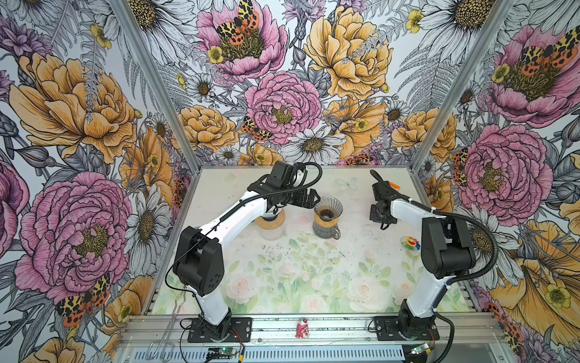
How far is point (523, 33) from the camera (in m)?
0.681
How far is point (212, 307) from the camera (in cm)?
58.5
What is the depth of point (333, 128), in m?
1.104
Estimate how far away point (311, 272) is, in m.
0.878
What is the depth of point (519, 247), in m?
0.699
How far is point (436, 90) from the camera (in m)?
0.960
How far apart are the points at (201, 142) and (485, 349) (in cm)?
139.1
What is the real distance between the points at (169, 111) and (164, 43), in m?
0.258
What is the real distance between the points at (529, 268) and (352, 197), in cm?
63.6
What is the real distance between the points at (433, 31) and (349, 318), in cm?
103.5
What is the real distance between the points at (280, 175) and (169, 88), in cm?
66.5
